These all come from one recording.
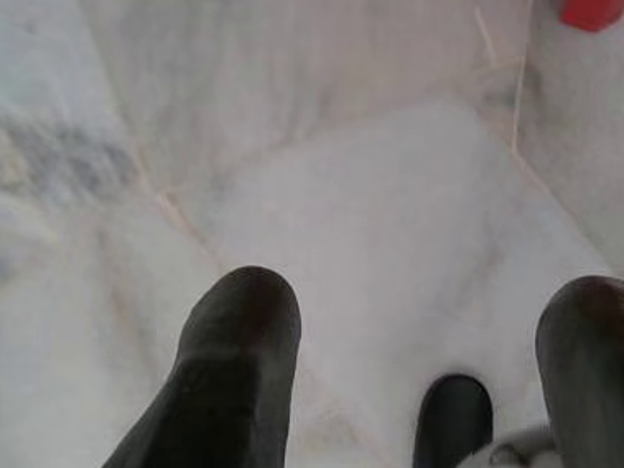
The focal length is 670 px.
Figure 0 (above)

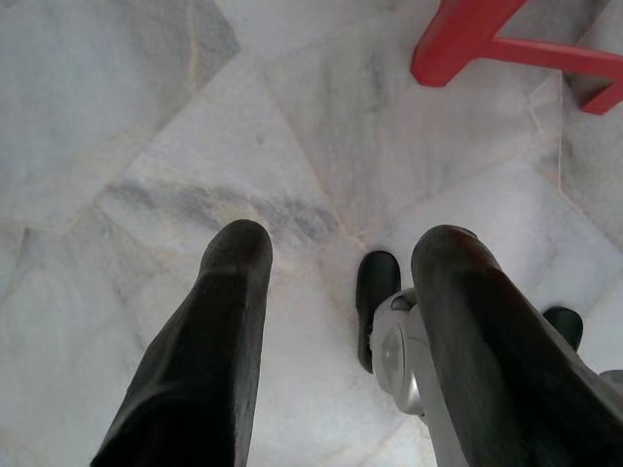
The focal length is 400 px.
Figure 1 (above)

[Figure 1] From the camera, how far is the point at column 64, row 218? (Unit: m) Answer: 0.688 m from the camera.
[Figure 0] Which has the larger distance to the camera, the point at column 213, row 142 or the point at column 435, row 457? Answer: It's the point at column 213, row 142.
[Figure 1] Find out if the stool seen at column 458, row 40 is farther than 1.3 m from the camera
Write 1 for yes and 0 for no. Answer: 0
